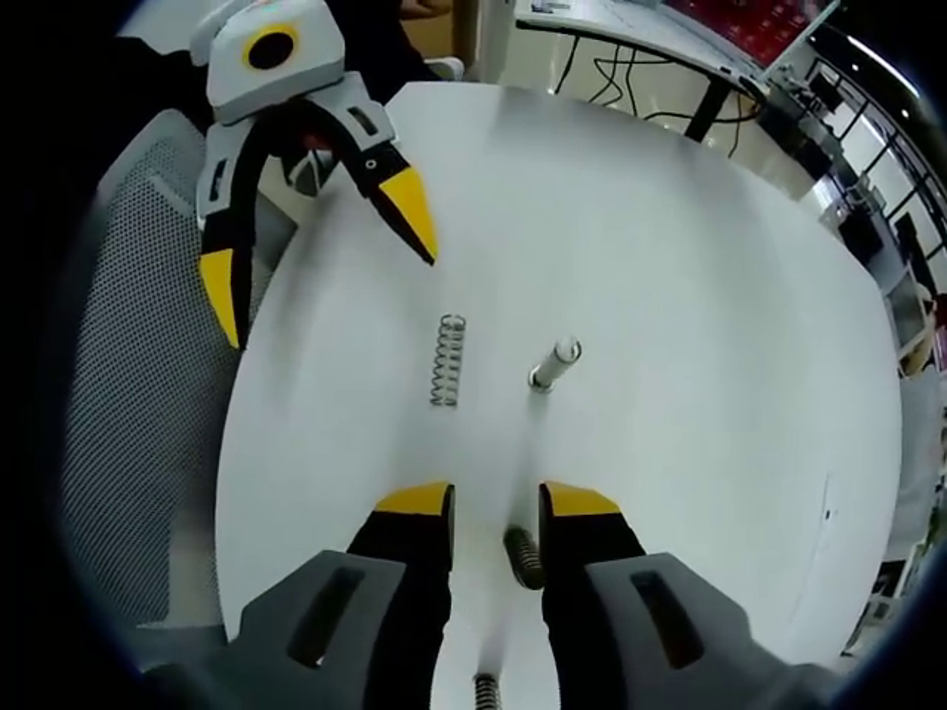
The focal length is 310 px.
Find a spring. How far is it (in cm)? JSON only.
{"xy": [449, 354], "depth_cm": 18.7}
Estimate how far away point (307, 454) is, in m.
0.162
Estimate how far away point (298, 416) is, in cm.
17.0
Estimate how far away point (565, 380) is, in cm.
18.5
